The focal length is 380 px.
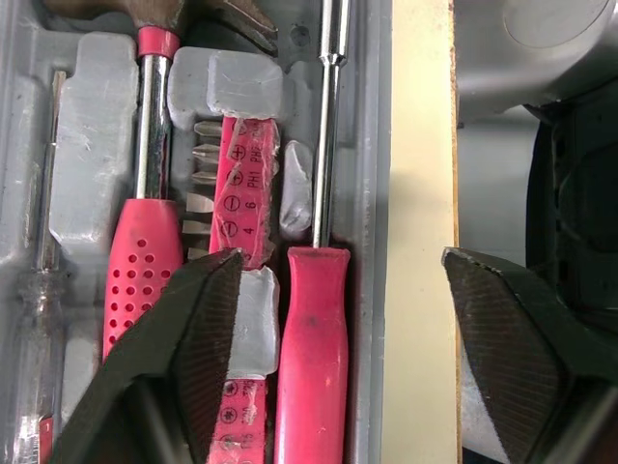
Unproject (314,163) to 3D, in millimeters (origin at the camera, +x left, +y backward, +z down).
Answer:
(-2, -123, -21)

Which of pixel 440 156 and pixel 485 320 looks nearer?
pixel 485 320

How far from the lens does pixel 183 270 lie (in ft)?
0.28

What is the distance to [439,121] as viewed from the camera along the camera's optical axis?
148 millimetres

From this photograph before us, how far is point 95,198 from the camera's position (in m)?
0.11

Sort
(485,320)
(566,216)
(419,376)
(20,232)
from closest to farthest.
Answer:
(485,320), (20,232), (419,376), (566,216)

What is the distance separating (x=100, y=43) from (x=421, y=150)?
11.3 centimetres

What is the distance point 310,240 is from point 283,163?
2.6 centimetres

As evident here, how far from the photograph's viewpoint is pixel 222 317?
8.8 centimetres

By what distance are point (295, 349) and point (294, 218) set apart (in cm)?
3.9

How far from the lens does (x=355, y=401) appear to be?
115 mm

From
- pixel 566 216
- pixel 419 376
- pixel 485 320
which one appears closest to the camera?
pixel 485 320

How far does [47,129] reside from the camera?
0.376 ft

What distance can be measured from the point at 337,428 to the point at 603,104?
0.26 m

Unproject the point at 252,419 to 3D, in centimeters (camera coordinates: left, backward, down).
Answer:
(1.6, -11.1, 5.6)

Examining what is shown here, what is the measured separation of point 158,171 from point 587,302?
24.6cm

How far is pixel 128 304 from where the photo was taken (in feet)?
0.35

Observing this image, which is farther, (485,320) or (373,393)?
(373,393)

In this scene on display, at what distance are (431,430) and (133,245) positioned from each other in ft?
0.40

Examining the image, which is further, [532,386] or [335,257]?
[335,257]

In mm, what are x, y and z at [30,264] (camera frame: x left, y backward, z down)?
(82, -111, 11)

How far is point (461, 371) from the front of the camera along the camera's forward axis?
0.14 meters

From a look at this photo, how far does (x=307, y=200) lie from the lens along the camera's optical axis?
0.12 meters
